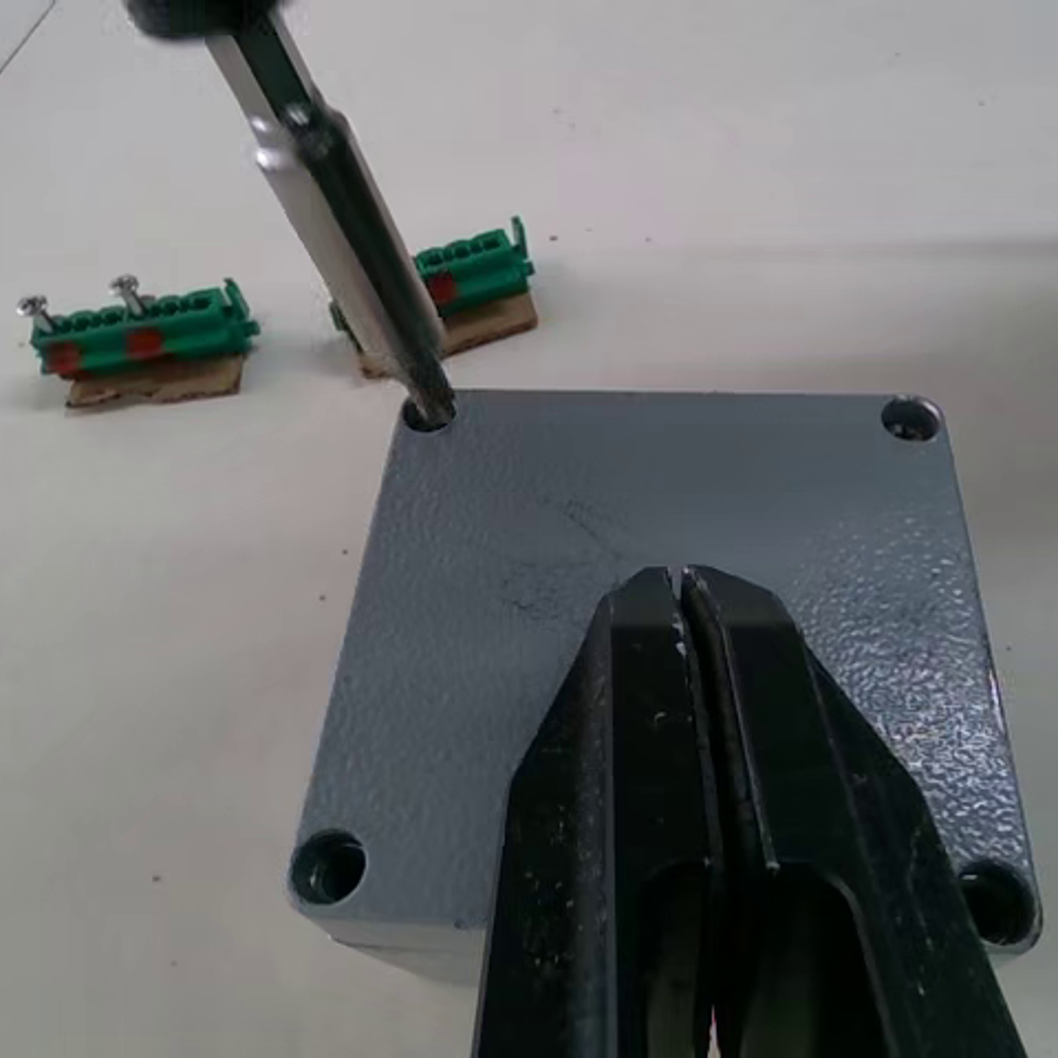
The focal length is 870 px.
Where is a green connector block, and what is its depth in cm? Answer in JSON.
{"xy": [199, 325], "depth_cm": 19.8}
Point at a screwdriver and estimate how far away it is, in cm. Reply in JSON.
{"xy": [311, 159], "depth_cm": 8.6}
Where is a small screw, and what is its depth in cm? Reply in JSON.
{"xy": [31, 307], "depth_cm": 19.6}
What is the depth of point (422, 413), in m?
0.121
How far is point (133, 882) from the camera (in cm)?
14.1
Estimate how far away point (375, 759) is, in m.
0.095
